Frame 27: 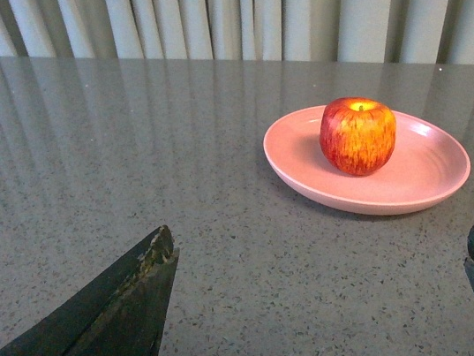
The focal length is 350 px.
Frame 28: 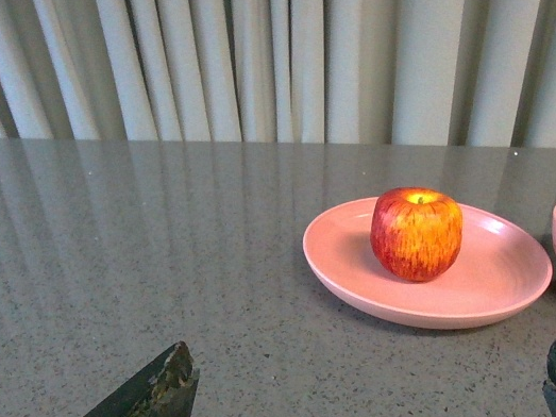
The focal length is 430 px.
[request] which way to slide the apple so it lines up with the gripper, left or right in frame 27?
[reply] left
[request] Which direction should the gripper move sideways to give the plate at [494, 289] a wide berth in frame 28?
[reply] left
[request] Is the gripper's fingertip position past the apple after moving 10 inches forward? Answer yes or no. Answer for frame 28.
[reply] yes
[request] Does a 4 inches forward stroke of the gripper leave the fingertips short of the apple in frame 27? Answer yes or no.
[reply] yes
